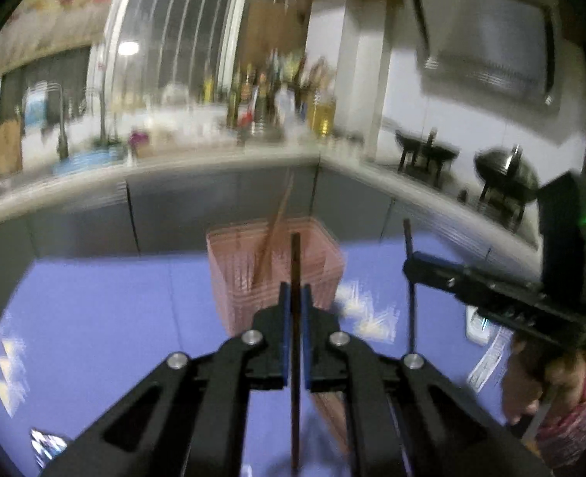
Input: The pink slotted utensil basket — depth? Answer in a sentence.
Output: Its depth is about 12.1 inches.
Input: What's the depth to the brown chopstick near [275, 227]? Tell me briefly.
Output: Around 12.0 inches.
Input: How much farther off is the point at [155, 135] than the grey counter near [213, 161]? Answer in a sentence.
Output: Depth difference is 6.1 inches.
